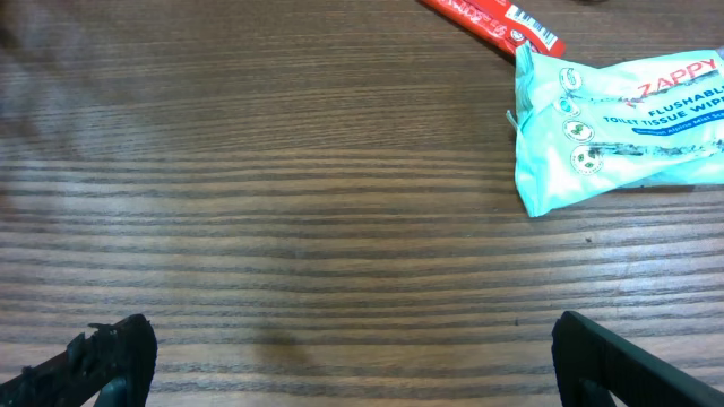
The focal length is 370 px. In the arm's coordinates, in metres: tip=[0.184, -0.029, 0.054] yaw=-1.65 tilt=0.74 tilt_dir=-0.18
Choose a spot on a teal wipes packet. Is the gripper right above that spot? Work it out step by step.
Teal wipes packet: at (619, 124)
Spot straight below the gripper: (346, 324)
Offset right in the image ≈ 0.126 m
Offset up in the image ≈ 0.091 m
Image right, in the arm's axes = (cos(yaw), sin(yaw)) = (cos(-1.65), sin(-1.65)) = (-0.079, -0.997)
Image up, in the arm's axes = (-sin(yaw), cos(yaw)) = (0.997, -0.079)
Move = offset right × image right + offset up × image up = 0.126 × (-0.079, -0.997) + 0.091 × (0.997, -0.079) = (0.081, -0.133) m
New position = tip + move = (0.184, -0.029) + (0.081, -0.133) = (0.265, -0.162) m
Length of the move = √(0.081² + (-0.133)²) = 0.156 m
Lined up (within 0.02 m)? 0.156 ≥ 0.02, so no
